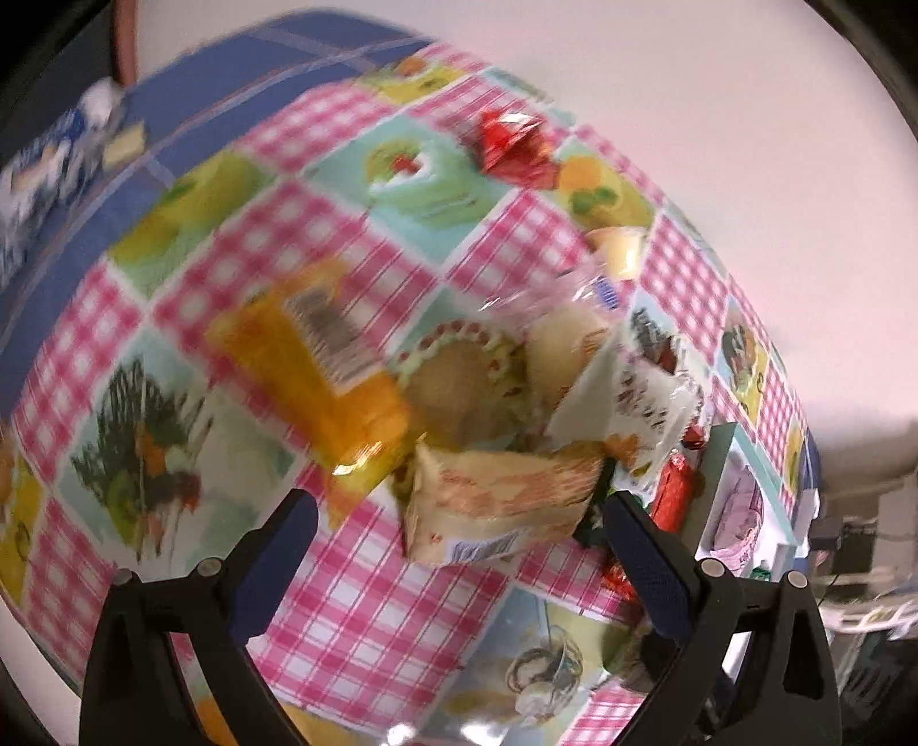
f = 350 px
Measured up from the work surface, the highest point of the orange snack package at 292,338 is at 4.5 cm.
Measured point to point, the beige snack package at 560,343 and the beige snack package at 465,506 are 9.2 cm apart.
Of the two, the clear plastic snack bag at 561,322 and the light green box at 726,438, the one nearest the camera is the clear plastic snack bag.
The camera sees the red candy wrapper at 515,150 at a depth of 19.9 cm.
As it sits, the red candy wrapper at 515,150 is 5.1 cm tall.
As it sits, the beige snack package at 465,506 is 4.6 cm tall.
